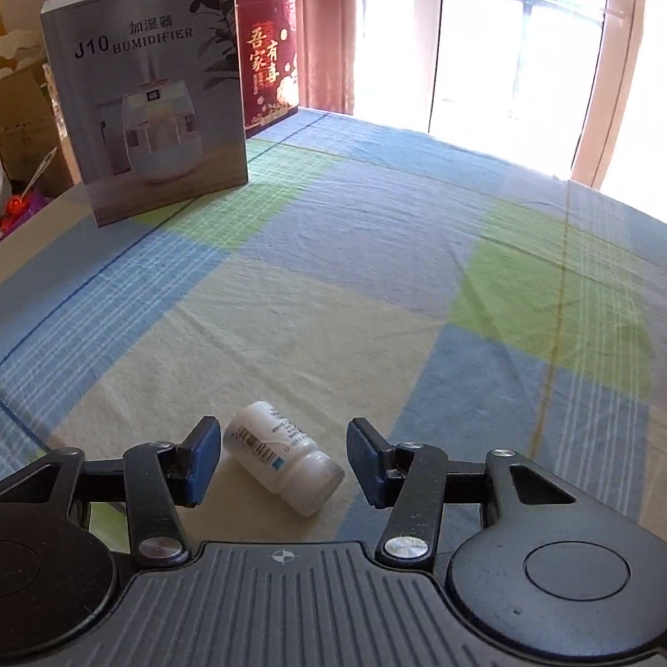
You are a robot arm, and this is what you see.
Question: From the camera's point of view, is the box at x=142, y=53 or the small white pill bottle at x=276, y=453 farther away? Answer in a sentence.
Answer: I think the box.

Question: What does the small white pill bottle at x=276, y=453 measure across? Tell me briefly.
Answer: Roughly 2.6 cm.

